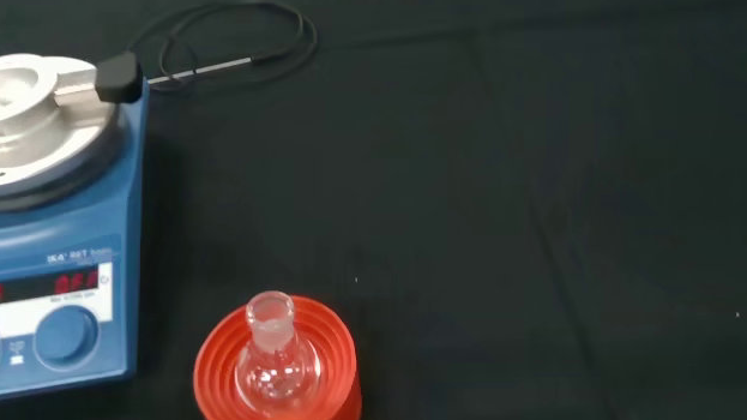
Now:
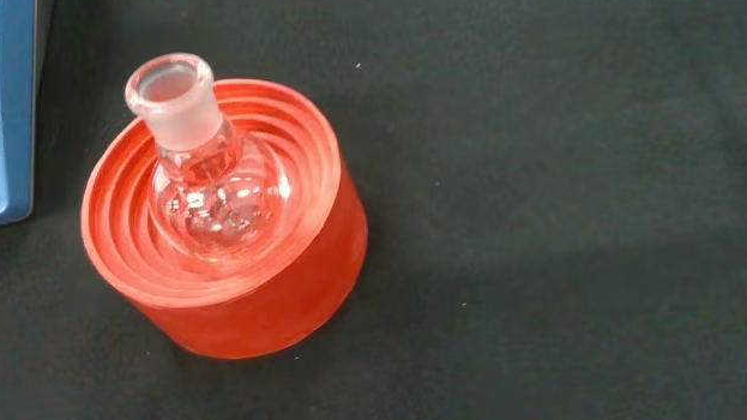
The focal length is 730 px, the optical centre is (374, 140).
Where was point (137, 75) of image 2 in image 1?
[251, 303]
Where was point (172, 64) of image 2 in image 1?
[273, 298]
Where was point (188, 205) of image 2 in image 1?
[261, 379]
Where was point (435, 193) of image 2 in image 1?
[405, 377]
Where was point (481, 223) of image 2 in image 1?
[433, 399]
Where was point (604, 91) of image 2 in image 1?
[511, 315]
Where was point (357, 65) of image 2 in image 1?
[355, 279]
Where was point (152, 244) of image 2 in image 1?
[232, 400]
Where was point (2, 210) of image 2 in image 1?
[122, 372]
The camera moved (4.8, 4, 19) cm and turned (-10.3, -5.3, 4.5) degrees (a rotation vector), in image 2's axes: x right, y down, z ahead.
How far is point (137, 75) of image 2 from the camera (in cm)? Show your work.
Same point in image 1: (251, 303)
Lens distortion: small
With the camera's turn undone = (251, 303) rotated by (10.3, 5.3, -4.5) degrees = (329, 174)
Parallax in x = 329 − 137 = 192 px
Pixels from centre = 329 − 374 = -45 px
Depth = (focal length × move right − pixels from centre × move ahead) / parallax = (730 × 4.8 − (-45) × 19) / 192 = (3504 − (-855)) / 192 = 4359 / 192 = 22.7 cm
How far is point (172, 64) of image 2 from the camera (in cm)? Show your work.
Same point in image 1: (273, 298)
Lens distortion: small
With the camera's turn undone = (273, 298) rotated by (10.3, 5.3, -4.5) degrees = (350, 168)
Parallax in x = 350 − 172 = 178 px
Pixels from centre = 350 − 374 = -24 px
Depth = (focal length × move right − pixels from centre × move ahead) / parallax = (730 × 4.8 − (-24) × 19) / 178 = (3504 − (-456)) / 178 = 3960 / 178 = 22.2 cm
